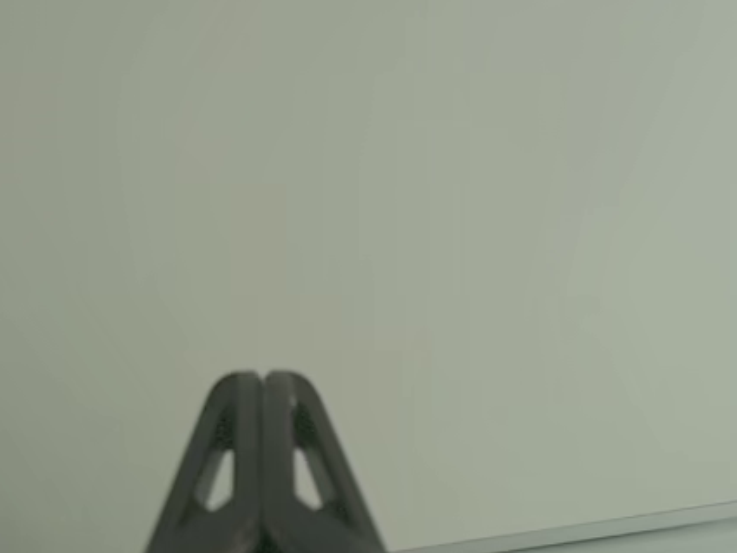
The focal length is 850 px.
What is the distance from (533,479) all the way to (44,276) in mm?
500

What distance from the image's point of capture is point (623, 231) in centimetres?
70.9

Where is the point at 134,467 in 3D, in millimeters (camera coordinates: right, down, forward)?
(-227, 184, 793)

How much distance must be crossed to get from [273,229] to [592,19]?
27.6 cm

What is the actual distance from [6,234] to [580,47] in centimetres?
45.6

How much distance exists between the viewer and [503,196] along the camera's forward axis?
68.4cm

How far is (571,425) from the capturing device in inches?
31.90

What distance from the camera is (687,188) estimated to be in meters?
0.695

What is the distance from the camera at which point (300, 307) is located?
28.20 inches

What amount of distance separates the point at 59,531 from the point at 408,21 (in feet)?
1.961

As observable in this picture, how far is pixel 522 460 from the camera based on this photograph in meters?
0.829

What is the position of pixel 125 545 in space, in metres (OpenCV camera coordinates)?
(-0.253, 0.280, 0.847)

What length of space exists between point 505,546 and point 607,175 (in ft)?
1.373

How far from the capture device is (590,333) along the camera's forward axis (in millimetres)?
759

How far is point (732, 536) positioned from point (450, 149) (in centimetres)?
54.1

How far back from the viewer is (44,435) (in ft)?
2.504

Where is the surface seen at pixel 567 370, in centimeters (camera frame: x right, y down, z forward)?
(17.6, 8.5, 77.7)

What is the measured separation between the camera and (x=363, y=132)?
25.39 inches
